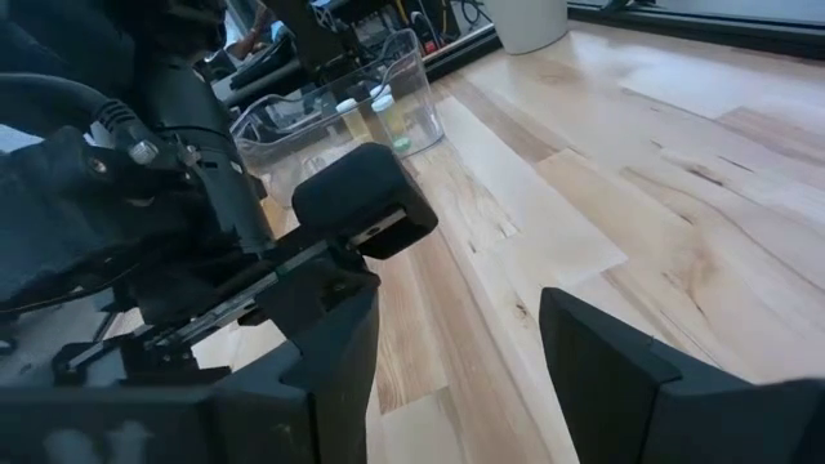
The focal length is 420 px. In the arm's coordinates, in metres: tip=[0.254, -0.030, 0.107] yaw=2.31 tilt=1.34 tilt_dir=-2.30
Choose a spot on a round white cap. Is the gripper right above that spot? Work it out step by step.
Round white cap: pixel (379, 90)
Going straight down, the gripper lands: below the picture
Offset right in the picture ≈ -0.076 m
Offset up in the picture ≈ 0.404 m
Picture right, in the arm's axes = (cos(yaw), sin(yaw)) = (cos(2.31), sin(2.31)) = (-0.674, 0.739)
Picture up, in the arm's axes = (-sin(yaw), cos(yaw)) = (-0.739, -0.674)
Move = offset right × picture right + offset up × picture up = -0.076 × (-0.674, 0.739) + 0.404 × (-0.739, -0.674) = (-0.247, -0.328) m
Goal = tip + move = (0.254, -0.030) + (-0.247, -0.328) = (0.007, -0.358) m
Length of the move = √((-0.247)² + (-0.328)²) = 0.411 m
Lined up (within 0.02 m)? 0.411 ≥ 0.02, so no
